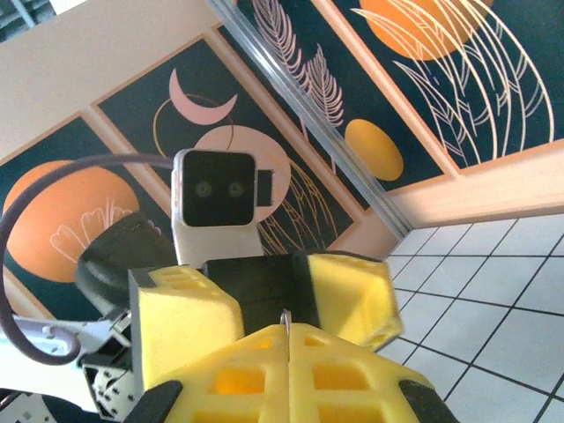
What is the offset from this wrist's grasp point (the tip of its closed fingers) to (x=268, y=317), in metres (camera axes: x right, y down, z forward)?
(-0.009, 0.021, 0.095)

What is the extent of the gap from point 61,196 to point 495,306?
2.726 ft

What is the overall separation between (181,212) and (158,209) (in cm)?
65.0

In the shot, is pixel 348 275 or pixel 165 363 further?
pixel 348 275

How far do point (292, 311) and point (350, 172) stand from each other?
0.765 meters

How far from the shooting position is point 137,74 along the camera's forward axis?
31.89 inches

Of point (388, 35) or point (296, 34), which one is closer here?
point (388, 35)

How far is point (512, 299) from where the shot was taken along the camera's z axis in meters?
0.472

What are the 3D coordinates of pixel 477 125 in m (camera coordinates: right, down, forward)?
(0.331, -0.152, 0.585)

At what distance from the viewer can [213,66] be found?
86.4 cm

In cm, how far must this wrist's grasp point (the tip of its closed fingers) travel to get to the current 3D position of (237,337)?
1.7

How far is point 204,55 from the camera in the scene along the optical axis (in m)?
0.860

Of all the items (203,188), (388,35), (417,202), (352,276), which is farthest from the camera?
(417,202)

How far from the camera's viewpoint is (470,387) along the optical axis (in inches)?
16.09

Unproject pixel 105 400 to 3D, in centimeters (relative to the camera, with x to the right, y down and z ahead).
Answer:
(-13.1, 13.8, 25.6)

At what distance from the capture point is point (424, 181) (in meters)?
0.781

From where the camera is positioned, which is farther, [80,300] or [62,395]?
[80,300]

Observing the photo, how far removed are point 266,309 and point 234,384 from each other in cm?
11.8

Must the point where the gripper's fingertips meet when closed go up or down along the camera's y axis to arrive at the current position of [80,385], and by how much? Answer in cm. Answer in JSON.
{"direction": "down", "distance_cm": 10.0}

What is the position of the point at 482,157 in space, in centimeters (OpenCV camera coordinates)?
(36.0, -10.4, 61.9)

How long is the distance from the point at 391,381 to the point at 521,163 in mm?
641

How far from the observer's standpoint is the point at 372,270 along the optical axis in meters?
0.150

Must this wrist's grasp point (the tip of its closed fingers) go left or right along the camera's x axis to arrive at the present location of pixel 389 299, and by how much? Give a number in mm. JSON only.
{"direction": "right", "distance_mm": 39}

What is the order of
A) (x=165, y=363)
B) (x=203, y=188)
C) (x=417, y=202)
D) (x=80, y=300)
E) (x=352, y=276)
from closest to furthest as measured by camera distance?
1. (x=165, y=363)
2. (x=352, y=276)
3. (x=203, y=188)
4. (x=80, y=300)
5. (x=417, y=202)

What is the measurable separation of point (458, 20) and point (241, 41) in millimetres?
550

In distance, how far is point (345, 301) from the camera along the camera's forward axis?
0.518ft

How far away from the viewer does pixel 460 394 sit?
1.347 ft
